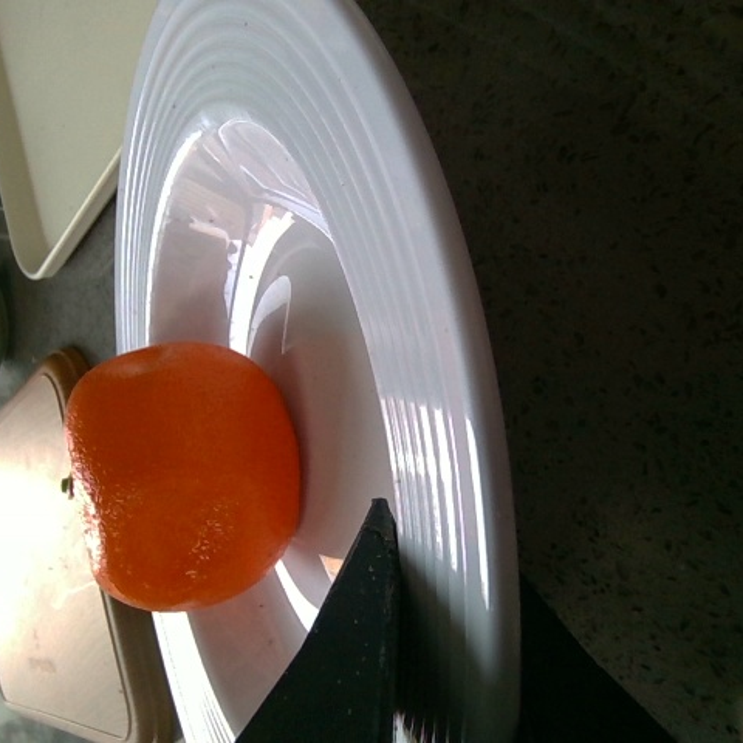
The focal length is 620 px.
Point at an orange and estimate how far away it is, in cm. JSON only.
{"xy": [180, 434], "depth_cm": 14.3}
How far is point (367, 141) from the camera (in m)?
0.069
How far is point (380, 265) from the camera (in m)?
0.072
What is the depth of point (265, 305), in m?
0.166
